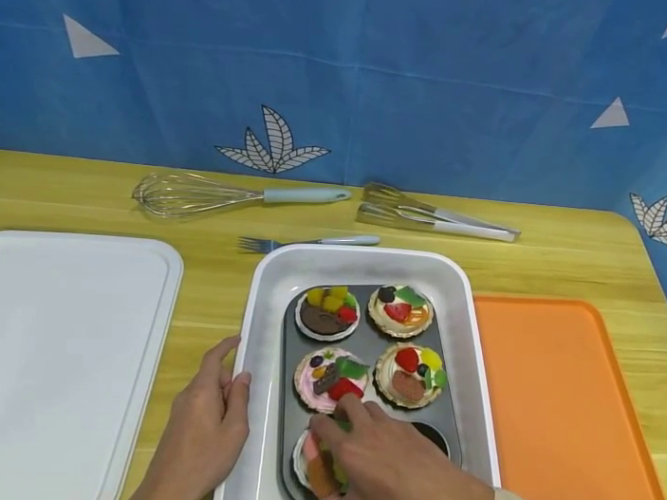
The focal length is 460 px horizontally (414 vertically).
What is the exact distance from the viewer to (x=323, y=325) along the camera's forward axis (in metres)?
0.510

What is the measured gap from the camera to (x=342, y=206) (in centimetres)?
67.8

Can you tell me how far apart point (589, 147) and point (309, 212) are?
1.342ft

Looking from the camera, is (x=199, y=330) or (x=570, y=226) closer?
(x=199, y=330)

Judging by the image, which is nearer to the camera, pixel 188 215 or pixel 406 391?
pixel 406 391

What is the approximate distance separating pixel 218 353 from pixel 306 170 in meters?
0.345

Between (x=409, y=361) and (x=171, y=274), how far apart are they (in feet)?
1.023

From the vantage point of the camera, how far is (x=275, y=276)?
559 millimetres

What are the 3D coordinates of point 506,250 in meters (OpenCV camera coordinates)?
(0.256, 0.001, 0.655)

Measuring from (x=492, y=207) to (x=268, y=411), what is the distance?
444 mm

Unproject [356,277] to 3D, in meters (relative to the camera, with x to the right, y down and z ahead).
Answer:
(0.031, 0.040, 0.604)

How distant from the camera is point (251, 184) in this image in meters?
0.683

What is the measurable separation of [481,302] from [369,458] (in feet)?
1.033

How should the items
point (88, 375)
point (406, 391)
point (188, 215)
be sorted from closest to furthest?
1. point (406, 391)
2. point (88, 375)
3. point (188, 215)

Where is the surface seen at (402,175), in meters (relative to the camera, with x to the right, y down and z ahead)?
(0.104, -0.124, 0.683)

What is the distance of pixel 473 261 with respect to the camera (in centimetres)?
64.5

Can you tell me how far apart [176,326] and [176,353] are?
0.035 m

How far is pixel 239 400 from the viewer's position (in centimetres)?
43.4

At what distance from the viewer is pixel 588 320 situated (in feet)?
1.919

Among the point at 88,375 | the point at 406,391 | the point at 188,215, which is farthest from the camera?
the point at 188,215

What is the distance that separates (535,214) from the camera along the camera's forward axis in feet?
2.246

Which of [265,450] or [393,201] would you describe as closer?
[265,450]

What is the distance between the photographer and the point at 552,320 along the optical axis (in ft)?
1.924
